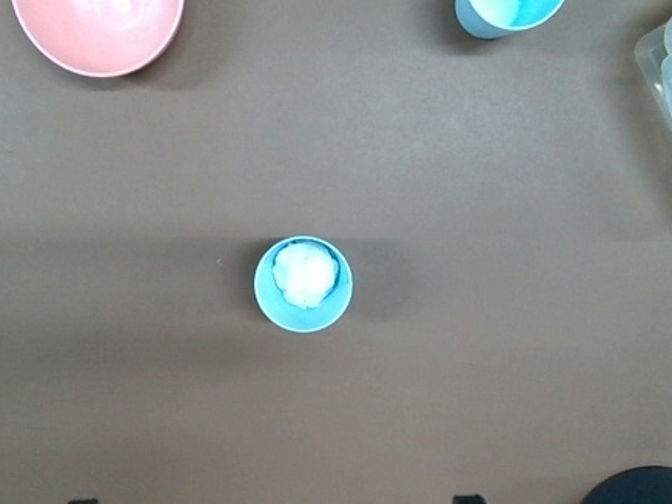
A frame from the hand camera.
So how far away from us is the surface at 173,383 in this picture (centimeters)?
55.9 cm.

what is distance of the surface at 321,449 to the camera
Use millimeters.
571 mm.

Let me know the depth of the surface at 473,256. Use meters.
0.547 m.

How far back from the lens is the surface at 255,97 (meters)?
0.526 m.

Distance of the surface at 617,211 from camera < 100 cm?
Yes.

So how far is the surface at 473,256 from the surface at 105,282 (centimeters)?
34.0 cm.

